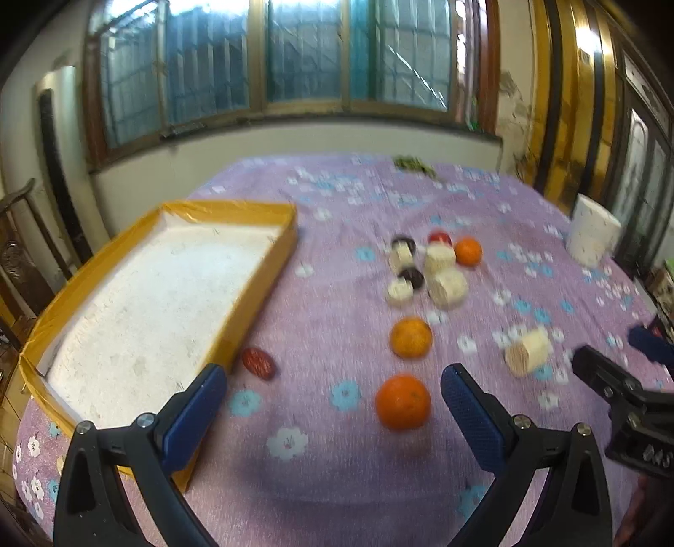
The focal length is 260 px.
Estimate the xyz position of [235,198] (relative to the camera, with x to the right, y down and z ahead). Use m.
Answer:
(-0.180, -0.169, 0.433)

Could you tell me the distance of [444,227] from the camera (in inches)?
13.41

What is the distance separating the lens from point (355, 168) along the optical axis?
0.57 meters

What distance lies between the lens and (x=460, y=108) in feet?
3.51

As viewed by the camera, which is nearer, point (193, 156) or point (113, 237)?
point (193, 156)

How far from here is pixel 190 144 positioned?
44.11 inches

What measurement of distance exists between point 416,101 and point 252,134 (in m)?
0.94

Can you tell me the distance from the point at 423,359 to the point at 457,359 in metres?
0.03

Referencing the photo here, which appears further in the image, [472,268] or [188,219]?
[188,219]

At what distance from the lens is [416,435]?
0.451ft

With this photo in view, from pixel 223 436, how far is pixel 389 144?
1.38 m

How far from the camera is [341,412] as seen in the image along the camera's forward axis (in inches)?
6.02

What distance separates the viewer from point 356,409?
0.15m

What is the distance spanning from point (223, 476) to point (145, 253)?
11.99 inches

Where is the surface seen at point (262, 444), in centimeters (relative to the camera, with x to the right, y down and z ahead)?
(-4.3, 9.5, 13.4)

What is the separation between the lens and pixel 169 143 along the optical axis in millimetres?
1100

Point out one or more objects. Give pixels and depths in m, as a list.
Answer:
- yellow tray [261, 294]: 0.214 m
- dark red fruit [258, 362]: 0.167 m

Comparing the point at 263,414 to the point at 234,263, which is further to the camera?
the point at 234,263
